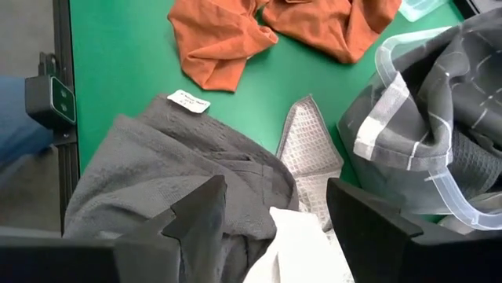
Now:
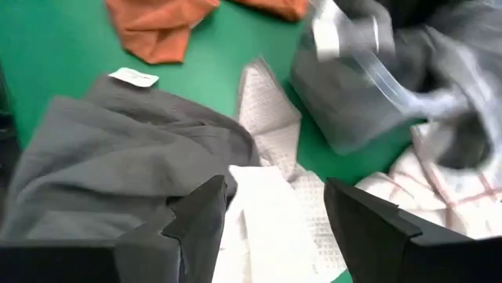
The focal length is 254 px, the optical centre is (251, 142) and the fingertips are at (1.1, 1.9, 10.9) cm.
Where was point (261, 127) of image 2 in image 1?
[302, 169]
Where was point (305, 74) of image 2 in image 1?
[357, 125]
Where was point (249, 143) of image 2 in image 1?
[290, 185]
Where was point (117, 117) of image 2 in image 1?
[169, 141]
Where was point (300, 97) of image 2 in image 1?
[344, 144]
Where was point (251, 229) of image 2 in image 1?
[284, 276]
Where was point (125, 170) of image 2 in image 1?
[170, 196]
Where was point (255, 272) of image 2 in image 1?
out of view
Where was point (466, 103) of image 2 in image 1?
out of view
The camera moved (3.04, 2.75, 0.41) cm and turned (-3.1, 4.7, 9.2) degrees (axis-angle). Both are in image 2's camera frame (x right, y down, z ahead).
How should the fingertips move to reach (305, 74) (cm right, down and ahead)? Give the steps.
Match in image 1: (357, 125)
Lens distortion: small
Corrected for the turn = (357, 125) rotated by (3.1, -4.7, -9.2) degrees = (329, 97)
Parallax in x = 329 − 305 = 24 px
Pixels from centre = 329 − 251 = 78 px
Depth = (focal length × move right − pixels from centre × move ahead) ÷ parallax = (254 × 3.04 − 78 × 0.41) ÷ 24 = (772.16 − 31.98) ÷ 24 = 740.18 ÷ 24 = 30.8 cm
Right of the camera = (x − centre x) × depth ÷ focal length = (305 − 251) × 30.8 ÷ 254 = 6.5 cm
Down from the camera = (y − centre y) × depth ÷ focal length = (74 − 142) × 30.8 ÷ 254 = -8.2 cm
Offset = (right, down, depth) − fingertips = (6.5, -8.2, 30.8) − (1.1, 1.9, 10.9) = (5.4, -10.1, 19.9) cm
Between the fingers? no
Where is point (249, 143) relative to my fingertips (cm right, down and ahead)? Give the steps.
Match in image 1: (290, 185)
Lens distortion: small
Corrected for the turn = (290, 185) rotated by (3.1, -4.7, -9.2) degrees = (274, 166)
Parallax in x = 274 − 249 = 25 px
Pixels from centre = 274 − 251 = 23 px
Depth = (focal length × move right − pixels from centre × move ahead) ÷ parallax = (254 × 3.04 − 23 × 0.41) ÷ 25 = (772.16 − 9.43) ÷ 25 = 762.73 ÷ 25 = 30.5 cm
Right of the camera = (x − centre x) × depth ÷ focal length = (249 − 251) × 30.5 ÷ 254 = -0.2 cm
Down from the camera = (y − centre y) × depth ÷ focal length = (143 − 142) × 30.5 ÷ 254 = 0.1 cm
Offset = (right, down, depth) − fingertips = (-0.2, 0.1, 30.5) − (1.1, 1.9, 10.9) = (-1.3, -1.8, 19.6) cm
Between the fingers? no
